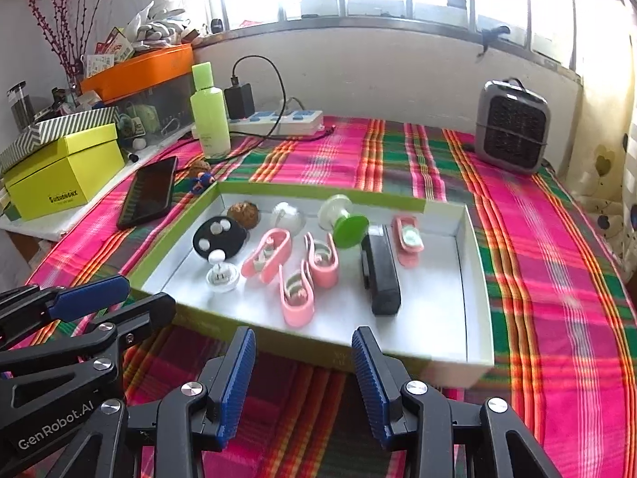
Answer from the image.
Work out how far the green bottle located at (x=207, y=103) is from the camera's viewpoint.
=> 346 mm
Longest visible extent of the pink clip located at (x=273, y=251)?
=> 44 mm
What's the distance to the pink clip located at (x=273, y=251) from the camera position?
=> 219 mm
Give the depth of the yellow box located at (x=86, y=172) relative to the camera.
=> 365 mm
